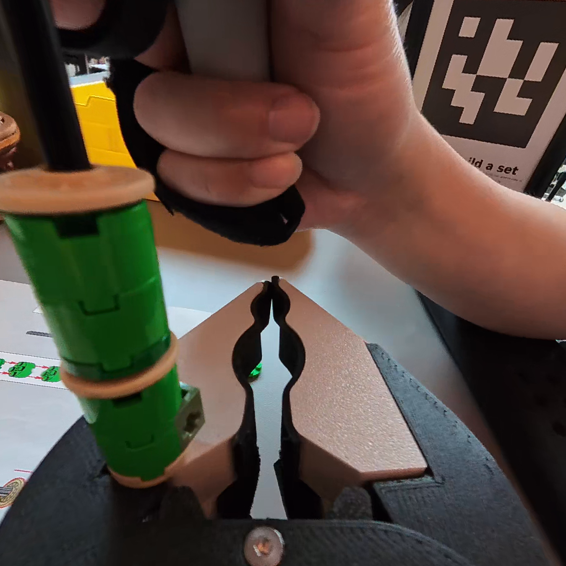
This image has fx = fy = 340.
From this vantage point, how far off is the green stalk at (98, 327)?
4.5 cm.
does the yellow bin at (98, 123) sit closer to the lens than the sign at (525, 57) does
Yes.
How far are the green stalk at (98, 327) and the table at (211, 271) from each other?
27.3 cm.
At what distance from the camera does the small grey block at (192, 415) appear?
6.5 cm.
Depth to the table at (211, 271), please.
31.4 cm.
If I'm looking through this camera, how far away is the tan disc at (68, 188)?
3.9 cm.
